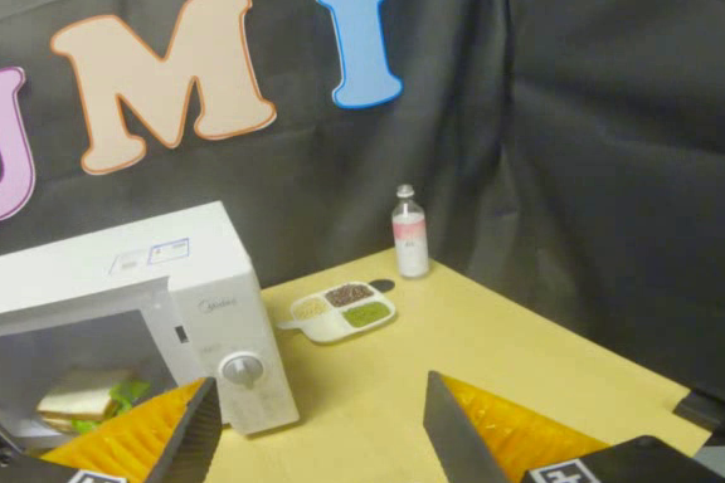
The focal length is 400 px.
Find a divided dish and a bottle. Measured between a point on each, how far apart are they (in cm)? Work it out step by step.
Divided dish: pixel (340, 310), depth ≈ 68.2 cm
Bottle: pixel (408, 232), depth ≈ 71.2 cm
Difference in the image plane ≈ 19.7 cm
Depth difference = 71.2 − 68.2 = 3.0 cm
Distance = √(difference in the image plane² + depth difference²) = √(19.7² + 3.0²) = 19.9 cm
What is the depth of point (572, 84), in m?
0.69
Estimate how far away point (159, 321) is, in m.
0.38
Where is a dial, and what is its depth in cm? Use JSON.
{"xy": [242, 369], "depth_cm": 37.0}
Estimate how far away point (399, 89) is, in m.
0.78
